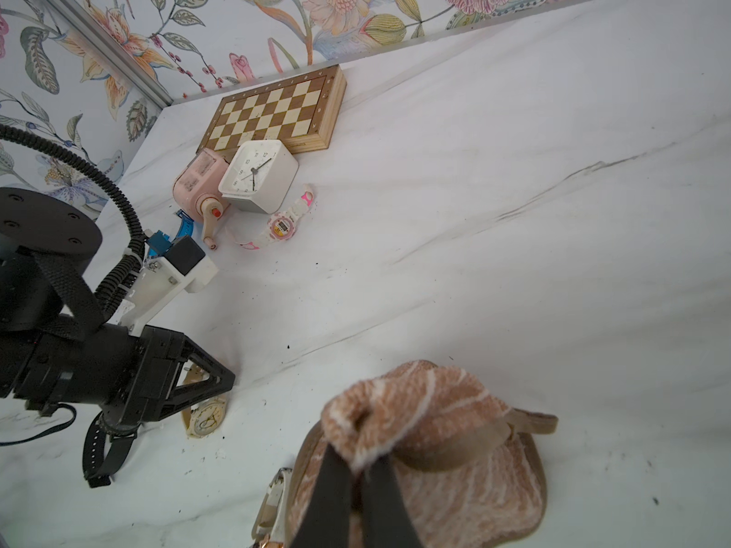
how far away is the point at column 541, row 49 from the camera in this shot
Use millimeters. 340
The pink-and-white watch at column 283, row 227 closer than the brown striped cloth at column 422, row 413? nope
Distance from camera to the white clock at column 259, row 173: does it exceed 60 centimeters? nope
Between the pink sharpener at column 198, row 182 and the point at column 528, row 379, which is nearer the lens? point at column 528, row 379
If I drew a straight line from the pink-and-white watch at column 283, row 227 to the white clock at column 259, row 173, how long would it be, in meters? 0.08
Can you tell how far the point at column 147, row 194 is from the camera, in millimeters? 557
